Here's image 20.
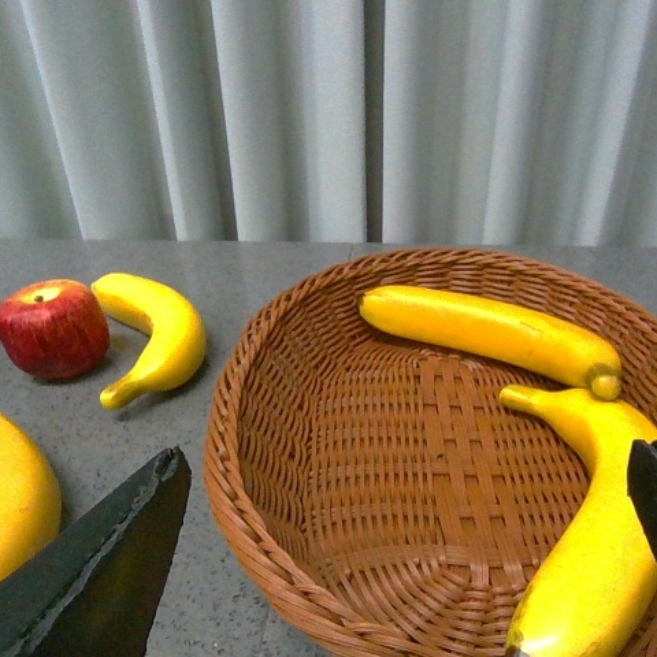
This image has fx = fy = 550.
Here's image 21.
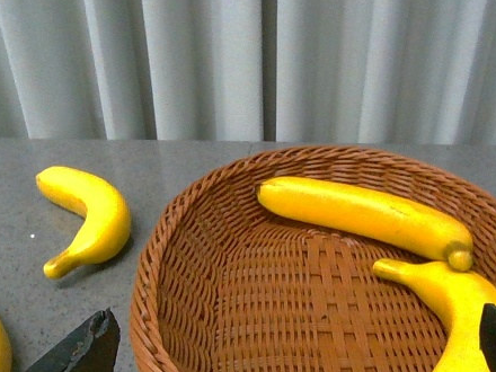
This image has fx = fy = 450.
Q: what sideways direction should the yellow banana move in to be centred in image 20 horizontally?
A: left
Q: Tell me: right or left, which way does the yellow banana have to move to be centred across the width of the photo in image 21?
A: left
